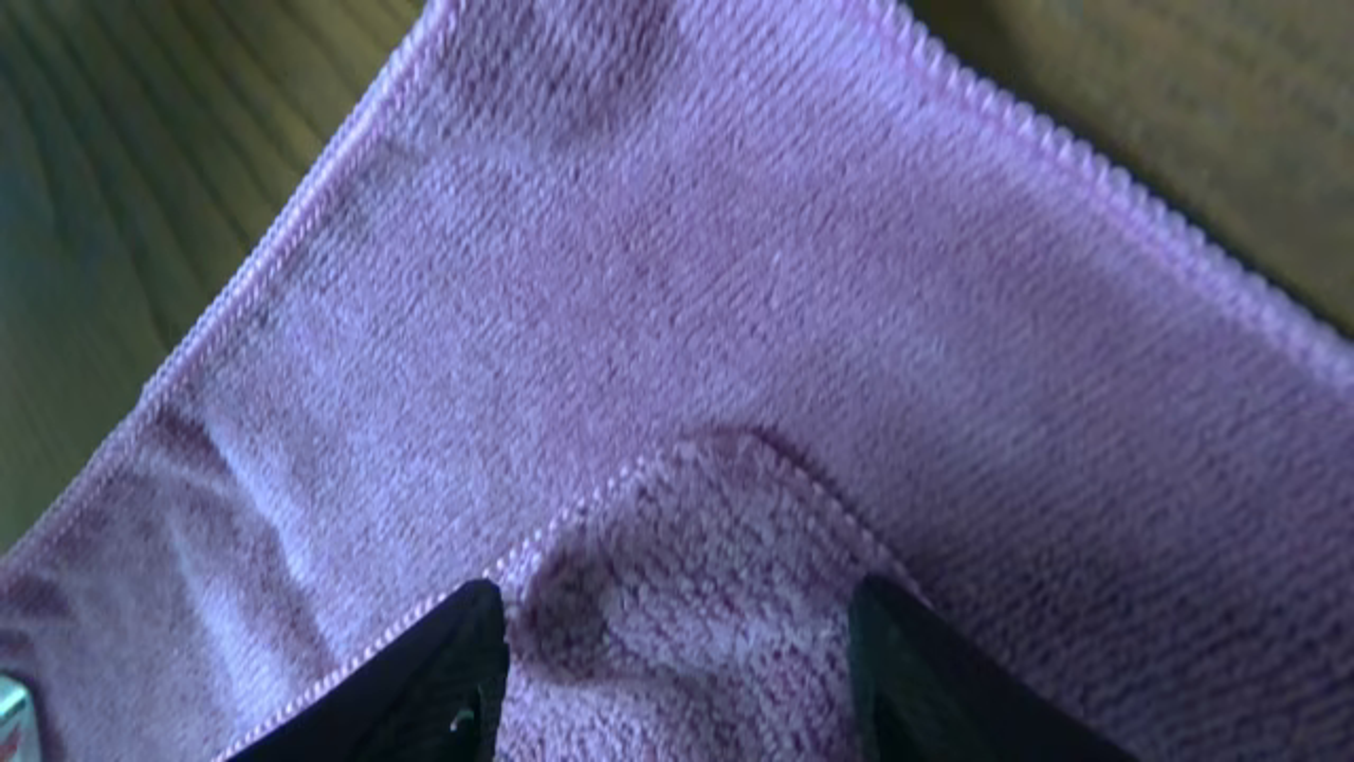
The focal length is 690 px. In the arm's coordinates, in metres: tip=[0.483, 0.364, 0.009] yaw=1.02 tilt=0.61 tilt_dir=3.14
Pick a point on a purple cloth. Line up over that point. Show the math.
Purple cloth: pixel (684, 236)
Spot straight below the gripper: (691, 613)
Gap right in the picture ~ -0.002 m
Gap up in the picture ~ 0.059 m
Picture right, in the arm's axes = (cos(yaw), sin(yaw)) = (cos(1.02), sin(1.02)) = (0.523, 0.852)
Picture up, in the arm's axes = (-sin(yaw), cos(yaw)) = (-0.852, 0.523)
Move = gap right * picture right + gap up * picture up = -0.002 * (0.523, 0.852) + 0.059 * (-0.852, 0.523) = (-0.051, 0.029) m
Target = tip + move = (0.483, 0.364) + (-0.051, 0.029) = (0.432, 0.393) m
Distance to move = sqrt((-0.051)**2 + 0.029**2) = 0.059 m
Already lined up (within 0.02 m)? 0.059 >= 0.02, so no
